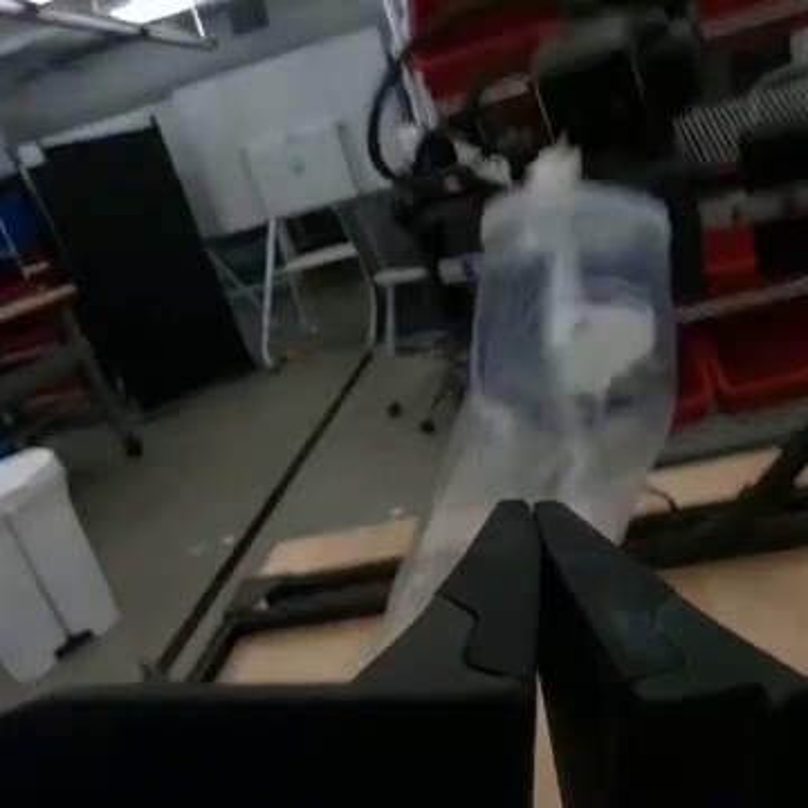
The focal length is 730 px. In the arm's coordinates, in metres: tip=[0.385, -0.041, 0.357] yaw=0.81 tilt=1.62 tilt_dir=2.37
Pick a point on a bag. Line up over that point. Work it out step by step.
Bag: at (568, 315)
Spot straight below the gripper: below the picture
Error right in the picture ≈ 0.017 m
Error up in the picture ≈ 0.075 m
Picture right, in the arm's axes = (cos(yaw), sin(yaw)) = (cos(0.81), sin(0.81)) = (0.689, 0.724)
Picture up, in the arm's axes = (-sin(yaw), cos(yaw)) = (-0.724, 0.689)
Move = error right × picture right + error up × picture up = 0.017 × (0.689, 0.724) + 0.075 × (-0.724, 0.689) = (-0.043, 0.064) m
Goal = tip + move = (0.385, -0.041) + (-0.043, 0.064) = (0.342, 0.023) m
Length of the move = √((-0.043)² + 0.064²) = 0.077 m
Lined up before the move (within 0.02 m)? 0.077 ≥ 0.02, so no
